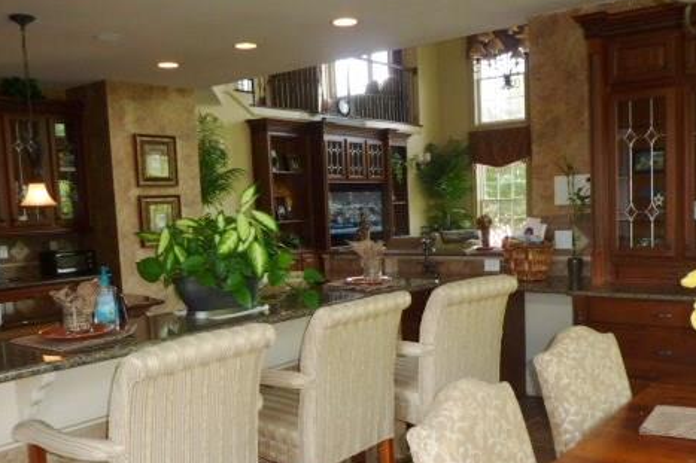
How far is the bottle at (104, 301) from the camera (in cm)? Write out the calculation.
Endpoints: (106, 266), (106, 328)
True size ≈ 22.9 cm
Apparent size = 328 − 266 = 62 px
Focal length ≈ 690 px
Depth = focal length × true size / apparent size = 690 × 22.9 / 62 = 254.9 cm
